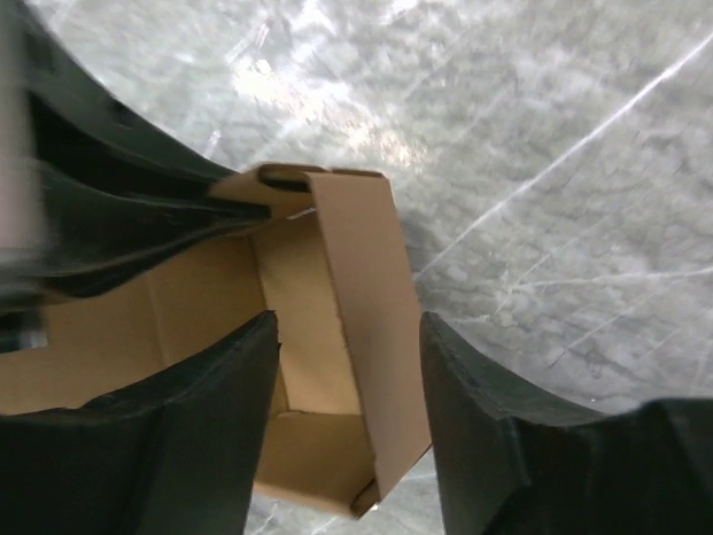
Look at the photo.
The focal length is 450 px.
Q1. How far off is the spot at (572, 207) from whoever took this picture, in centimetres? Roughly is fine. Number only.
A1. 21

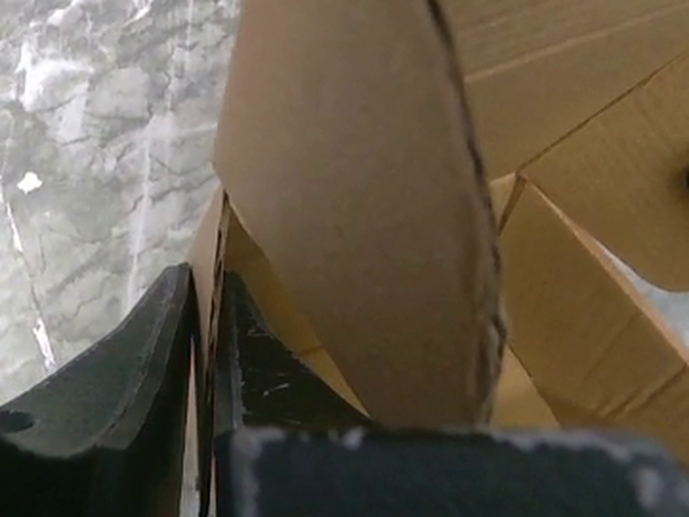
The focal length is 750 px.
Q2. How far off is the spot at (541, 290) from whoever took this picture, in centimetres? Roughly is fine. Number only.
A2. 22

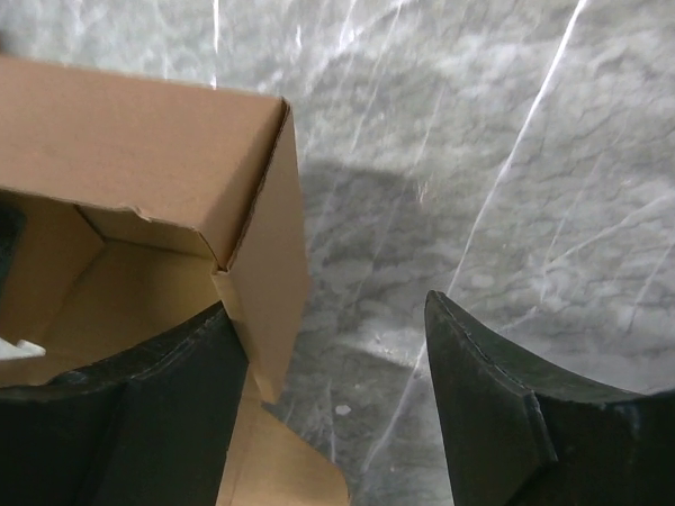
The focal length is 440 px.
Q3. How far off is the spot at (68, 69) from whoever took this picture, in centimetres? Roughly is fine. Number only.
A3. 14

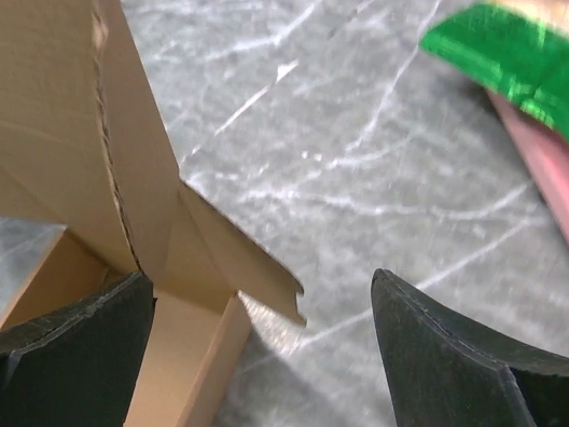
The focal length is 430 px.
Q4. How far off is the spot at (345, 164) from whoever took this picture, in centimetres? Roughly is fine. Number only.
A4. 31

